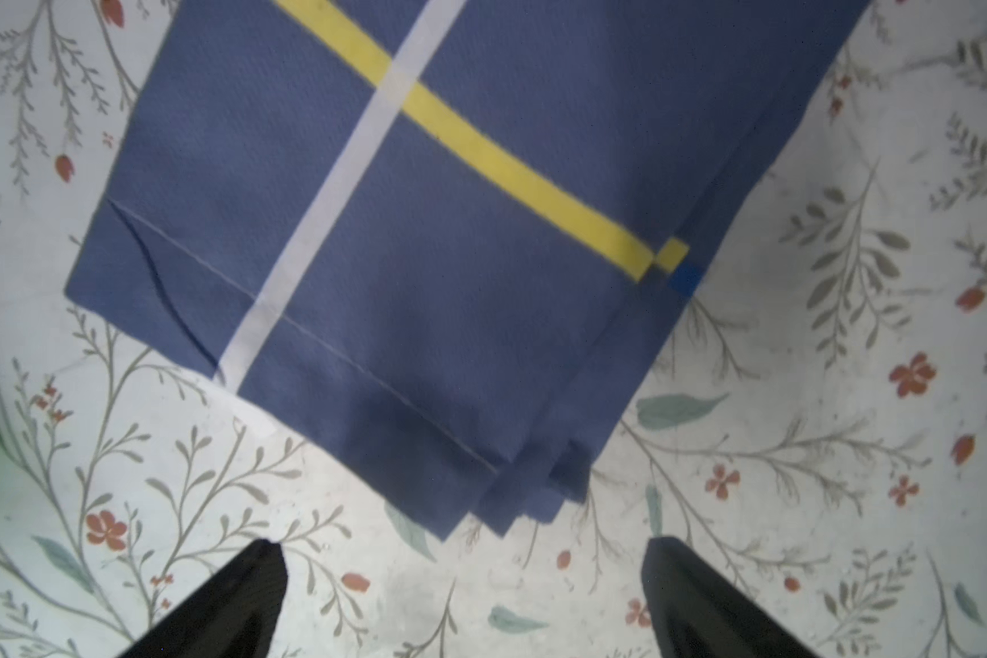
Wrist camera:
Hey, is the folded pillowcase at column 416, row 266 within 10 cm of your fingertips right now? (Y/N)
Y
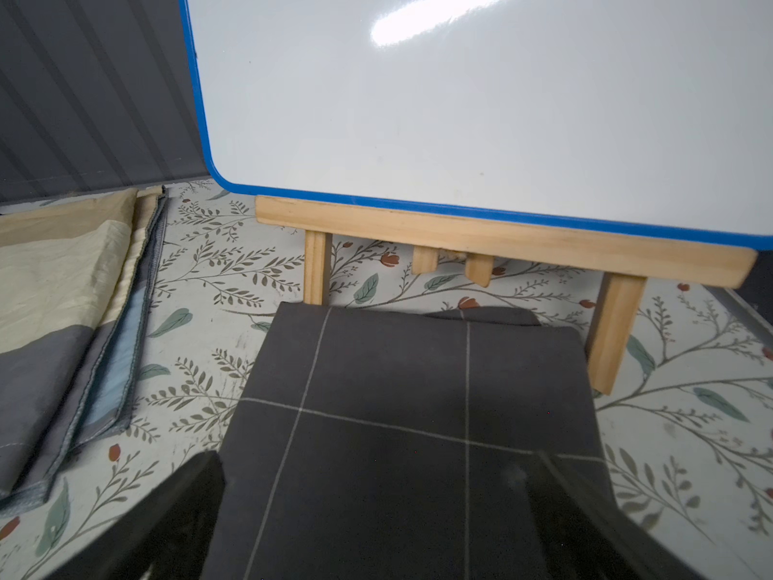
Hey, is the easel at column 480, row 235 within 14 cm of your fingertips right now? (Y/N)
Y
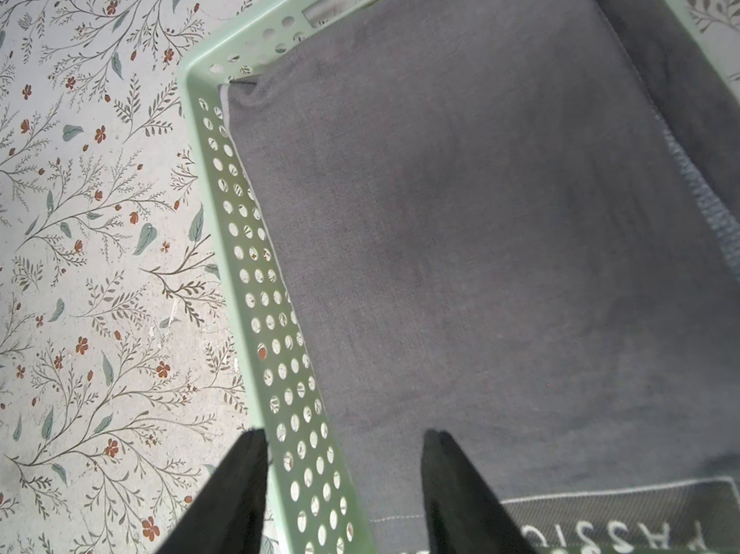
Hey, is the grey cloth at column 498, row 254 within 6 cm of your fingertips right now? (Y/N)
N
